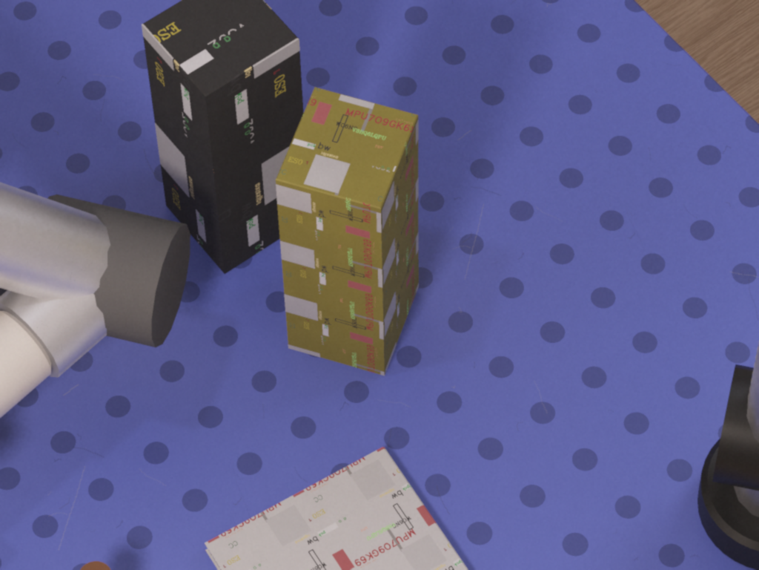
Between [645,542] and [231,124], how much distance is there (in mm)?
383

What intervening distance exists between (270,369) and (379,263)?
6.42 inches

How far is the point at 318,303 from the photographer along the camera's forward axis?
6.487 feet

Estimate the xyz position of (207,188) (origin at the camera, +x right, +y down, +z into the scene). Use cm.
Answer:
(-11.4, -6.4, 199.6)

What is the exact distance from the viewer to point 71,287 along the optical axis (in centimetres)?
187.8

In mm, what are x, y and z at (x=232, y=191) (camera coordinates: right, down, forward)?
(-98, -62, 1998)

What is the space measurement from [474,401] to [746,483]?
0.222m

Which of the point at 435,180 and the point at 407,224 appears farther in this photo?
the point at 435,180

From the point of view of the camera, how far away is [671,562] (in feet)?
6.422

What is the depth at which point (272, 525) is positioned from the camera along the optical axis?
196.3 cm

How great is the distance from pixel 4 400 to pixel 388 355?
0.927 ft

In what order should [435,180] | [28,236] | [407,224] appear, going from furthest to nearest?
[435,180] → [407,224] → [28,236]

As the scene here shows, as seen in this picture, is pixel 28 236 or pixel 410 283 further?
pixel 410 283

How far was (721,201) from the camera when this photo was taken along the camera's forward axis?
2.101 m

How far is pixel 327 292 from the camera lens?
1961 millimetres

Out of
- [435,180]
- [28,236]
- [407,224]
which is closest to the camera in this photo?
[28,236]

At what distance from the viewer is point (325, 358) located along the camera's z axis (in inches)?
80.26

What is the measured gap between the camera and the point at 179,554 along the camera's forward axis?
6.447 ft

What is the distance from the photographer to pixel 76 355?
1.900 m

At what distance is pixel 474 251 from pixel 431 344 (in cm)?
7.9

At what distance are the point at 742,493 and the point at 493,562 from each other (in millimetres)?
168

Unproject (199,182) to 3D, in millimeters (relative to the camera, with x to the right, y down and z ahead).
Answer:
(-120, -68, 2005)
